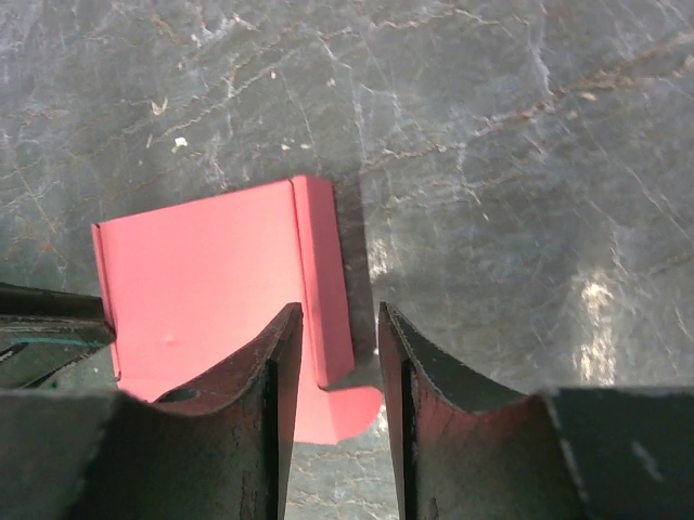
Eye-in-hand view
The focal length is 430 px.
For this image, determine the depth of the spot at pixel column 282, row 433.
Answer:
9.9 centimetres from the camera.
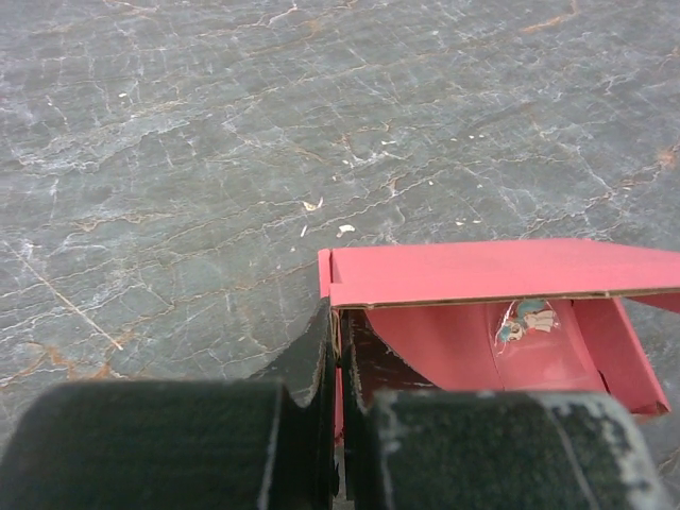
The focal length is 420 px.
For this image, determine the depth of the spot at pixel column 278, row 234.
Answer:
22.2 centimetres from the camera.
